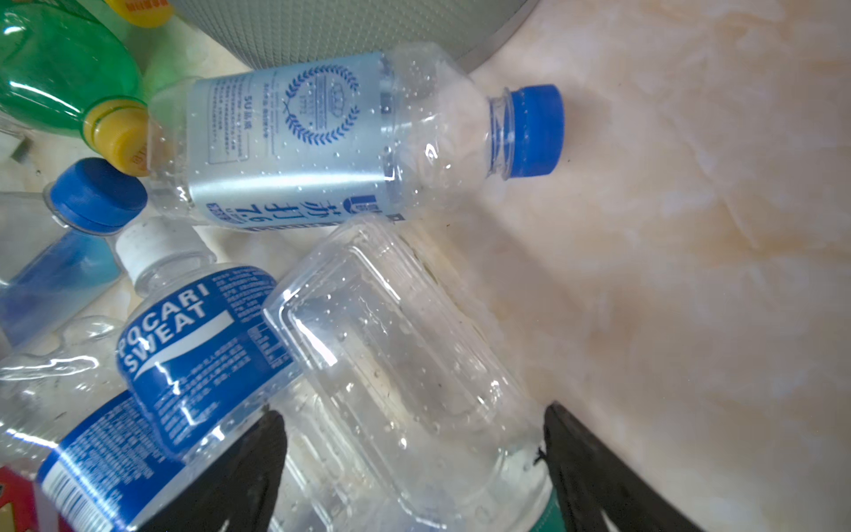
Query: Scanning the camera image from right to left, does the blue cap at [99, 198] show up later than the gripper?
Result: Yes
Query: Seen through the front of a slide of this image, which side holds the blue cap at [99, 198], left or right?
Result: Left
